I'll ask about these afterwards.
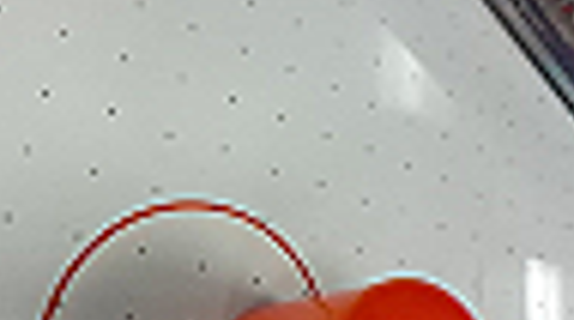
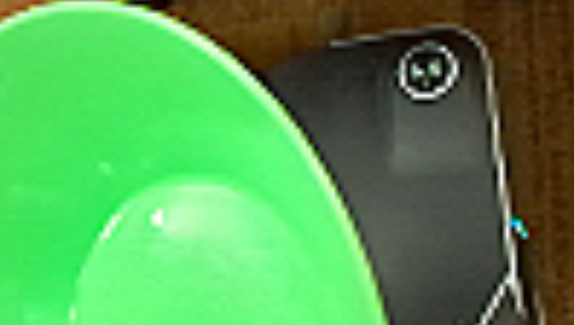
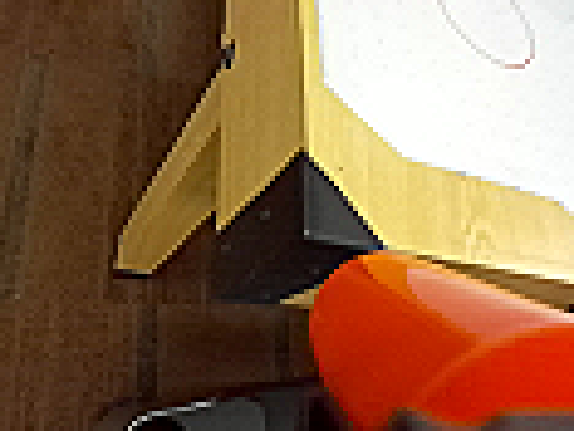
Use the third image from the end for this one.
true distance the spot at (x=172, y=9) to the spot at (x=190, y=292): 4.8in
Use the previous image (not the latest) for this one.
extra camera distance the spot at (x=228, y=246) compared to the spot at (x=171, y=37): 1.0in
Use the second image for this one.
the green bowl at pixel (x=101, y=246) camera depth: 7.6in
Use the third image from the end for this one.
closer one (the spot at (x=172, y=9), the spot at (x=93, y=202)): the spot at (x=93, y=202)
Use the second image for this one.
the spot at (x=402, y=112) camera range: 19.6in
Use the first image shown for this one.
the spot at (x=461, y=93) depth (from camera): 12.9in
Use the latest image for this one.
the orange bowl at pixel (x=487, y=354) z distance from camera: 3.9in
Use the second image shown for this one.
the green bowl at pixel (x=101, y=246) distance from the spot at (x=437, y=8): 28.1in
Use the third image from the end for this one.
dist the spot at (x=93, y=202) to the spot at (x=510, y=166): 9.6in
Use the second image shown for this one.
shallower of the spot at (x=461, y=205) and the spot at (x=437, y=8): the spot at (x=461, y=205)
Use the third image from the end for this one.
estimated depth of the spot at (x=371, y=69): 11.6in
